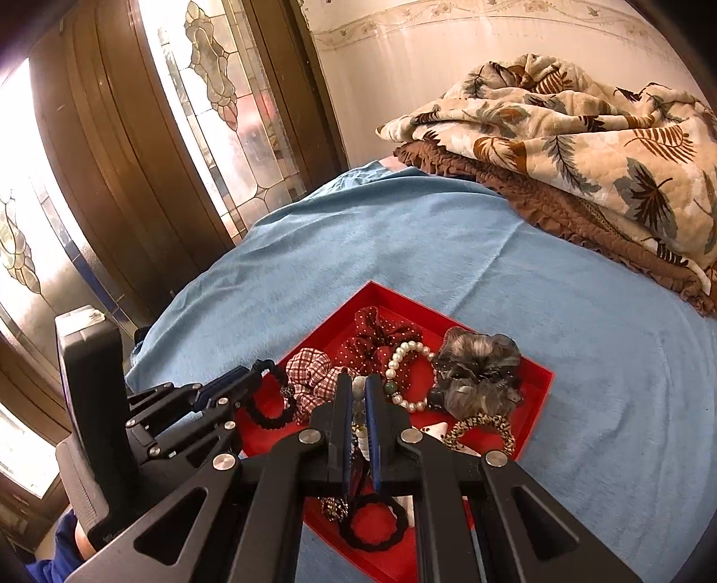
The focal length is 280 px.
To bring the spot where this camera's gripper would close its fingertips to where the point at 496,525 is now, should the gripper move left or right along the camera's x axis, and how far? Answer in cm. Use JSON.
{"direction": "right", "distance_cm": 3.3}

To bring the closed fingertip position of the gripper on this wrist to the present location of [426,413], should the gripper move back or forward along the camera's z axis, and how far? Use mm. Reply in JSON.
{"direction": "forward", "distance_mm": 108}

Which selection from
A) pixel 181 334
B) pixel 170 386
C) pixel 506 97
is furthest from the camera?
pixel 506 97

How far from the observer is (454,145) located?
46.9 centimetres

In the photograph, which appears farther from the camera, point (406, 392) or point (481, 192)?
point (481, 192)

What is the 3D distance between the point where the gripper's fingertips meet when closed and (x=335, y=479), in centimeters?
6.7

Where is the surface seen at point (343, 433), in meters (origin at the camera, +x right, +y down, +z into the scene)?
(-0.003, 0.038, 0.078)

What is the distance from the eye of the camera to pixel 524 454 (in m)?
0.189

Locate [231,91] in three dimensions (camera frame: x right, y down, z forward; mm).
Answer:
(-401, -717, 622)

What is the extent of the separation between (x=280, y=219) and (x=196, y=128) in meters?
0.477

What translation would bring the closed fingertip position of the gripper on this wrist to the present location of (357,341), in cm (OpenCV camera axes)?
(0.3, -0.4, 14.9)

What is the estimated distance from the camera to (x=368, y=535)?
0.554 ft

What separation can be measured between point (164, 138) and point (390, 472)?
36.75 inches

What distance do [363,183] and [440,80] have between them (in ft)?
1.626

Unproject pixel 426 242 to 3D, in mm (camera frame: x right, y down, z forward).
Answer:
(119, -109, 429)

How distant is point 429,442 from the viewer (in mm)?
73

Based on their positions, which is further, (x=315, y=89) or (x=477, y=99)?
(x=315, y=89)

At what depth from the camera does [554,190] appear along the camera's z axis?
0.363 m

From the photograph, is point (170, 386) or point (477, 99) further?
point (477, 99)

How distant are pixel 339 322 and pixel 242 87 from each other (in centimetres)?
89.7

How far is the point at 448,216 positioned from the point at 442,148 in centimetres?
21.8

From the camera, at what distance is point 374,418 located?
0.088m

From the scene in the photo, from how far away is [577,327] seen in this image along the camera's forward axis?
0.258 meters

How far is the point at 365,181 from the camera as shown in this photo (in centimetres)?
59.9

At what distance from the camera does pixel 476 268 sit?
1.192 ft

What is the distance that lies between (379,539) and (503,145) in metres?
0.576

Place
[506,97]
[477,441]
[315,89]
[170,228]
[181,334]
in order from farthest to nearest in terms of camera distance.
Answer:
[315,89] → [170,228] → [506,97] → [181,334] → [477,441]
